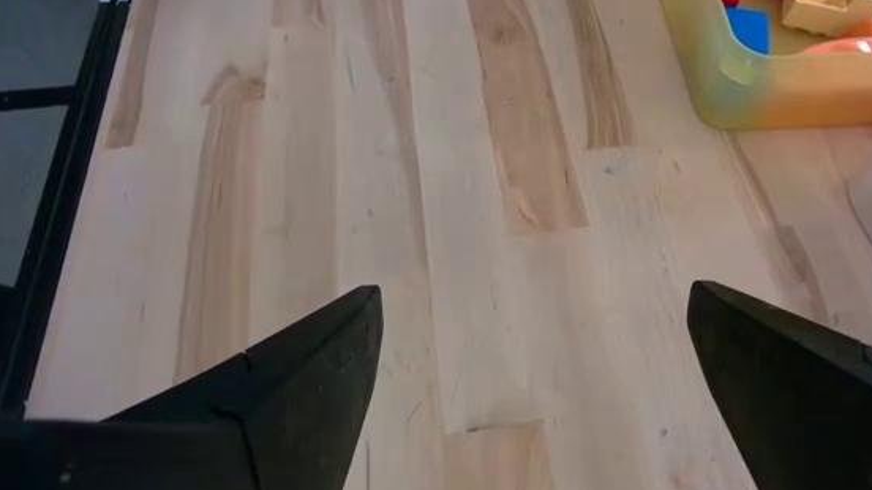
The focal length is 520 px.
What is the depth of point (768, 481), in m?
0.082
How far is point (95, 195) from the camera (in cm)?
28.4
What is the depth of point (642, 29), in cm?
34.7
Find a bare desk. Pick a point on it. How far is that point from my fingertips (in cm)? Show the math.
Where the fingertips would meet: pixel (549, 312), depth ≈ 10.9 cm
Bare desk: pixel (469, 179), depth ≈ 29.0 cm
Ahead = object depth − fingertip depth = 29.0 − 10.9 = 18.1 cm
Right of the fingertips ≈ -2.7 cm
Down from the fingertips ≈ -4.4 cm
Distance = √(ahead² + right² + down²) = √(18.1² + (-2.7)² + (-4.4)²) = 18.8 cm
